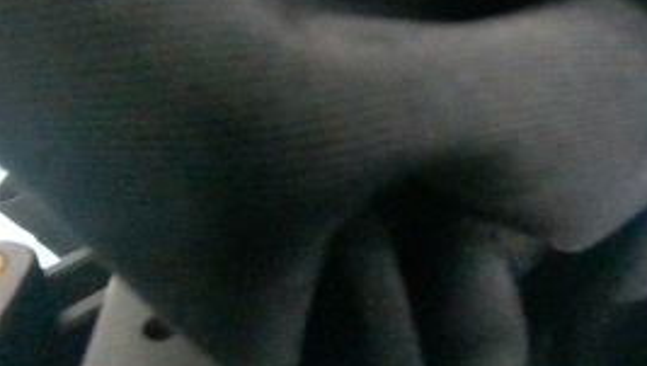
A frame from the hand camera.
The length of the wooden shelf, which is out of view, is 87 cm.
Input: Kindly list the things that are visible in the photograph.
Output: Visible are a dark ribbed fabric, a pale object with a dark round spot, and part of a dark object with a small orange mark.
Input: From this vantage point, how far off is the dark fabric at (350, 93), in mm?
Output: 45 mm
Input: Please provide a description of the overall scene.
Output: The photograph is dim and blurred, and most of it is filled by dark grey material with fine ribbed lines and deep folds. In the lower left corner, a pale object with a dark round spot and part of a dark object with a small orange mark are visible. A bright area appears at the left edge.
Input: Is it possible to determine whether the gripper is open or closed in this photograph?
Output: No, the state of the gripper cannot be determined, as its jaws are not clearly visible.
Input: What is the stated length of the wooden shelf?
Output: 87 cm
